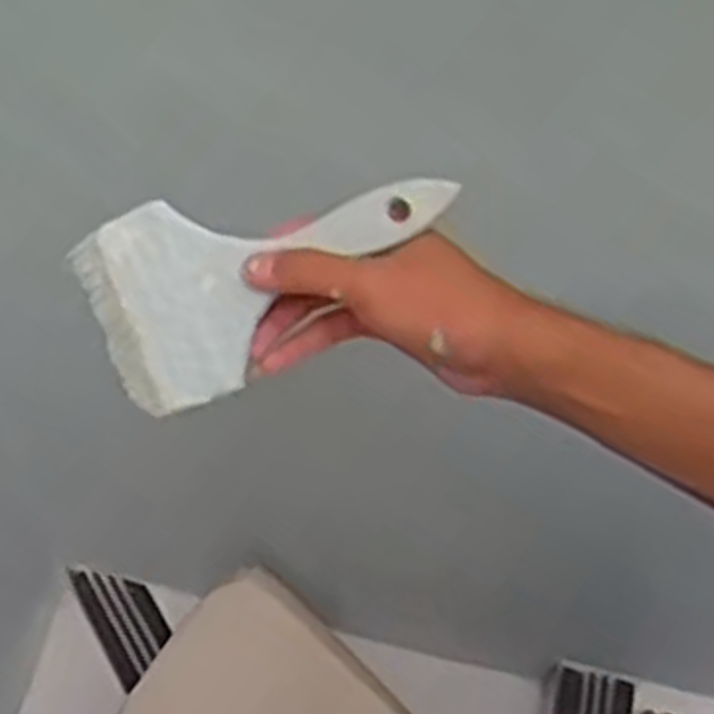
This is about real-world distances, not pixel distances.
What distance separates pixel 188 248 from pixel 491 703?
1.356 meters

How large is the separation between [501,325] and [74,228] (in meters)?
0.591

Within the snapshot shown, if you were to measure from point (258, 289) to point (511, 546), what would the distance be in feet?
3.681

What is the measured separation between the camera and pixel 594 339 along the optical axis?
567mm

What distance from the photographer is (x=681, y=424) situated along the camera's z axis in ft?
1.865

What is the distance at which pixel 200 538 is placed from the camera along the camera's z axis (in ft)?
5.502

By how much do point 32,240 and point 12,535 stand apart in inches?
20.71

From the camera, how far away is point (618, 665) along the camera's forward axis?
5.708ft

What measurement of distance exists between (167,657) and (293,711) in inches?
5.70

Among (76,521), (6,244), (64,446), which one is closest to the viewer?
(6,244)

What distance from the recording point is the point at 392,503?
5.304 feet

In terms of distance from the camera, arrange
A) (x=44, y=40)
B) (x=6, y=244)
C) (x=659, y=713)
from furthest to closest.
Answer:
(x=659, y=713)
(x=6, y=244)
(x=44, y=40)

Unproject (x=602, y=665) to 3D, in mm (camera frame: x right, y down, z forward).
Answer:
(331, 418, 1749)

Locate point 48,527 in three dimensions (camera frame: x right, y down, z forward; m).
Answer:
(-0.374, 0.206, 1.493)

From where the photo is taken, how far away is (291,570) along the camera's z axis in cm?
174.3

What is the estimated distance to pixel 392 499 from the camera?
5.290ft

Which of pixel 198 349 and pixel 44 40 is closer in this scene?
pixel 198 349

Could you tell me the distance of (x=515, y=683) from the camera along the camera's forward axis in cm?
181.6

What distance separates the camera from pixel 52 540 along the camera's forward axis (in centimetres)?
151.1

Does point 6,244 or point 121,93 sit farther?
point 6,244

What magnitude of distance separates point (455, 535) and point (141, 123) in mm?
867

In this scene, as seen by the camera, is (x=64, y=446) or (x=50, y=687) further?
(x=50, y=687)

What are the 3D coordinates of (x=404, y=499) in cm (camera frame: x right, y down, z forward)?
(5.9, 18.1, 160.8)
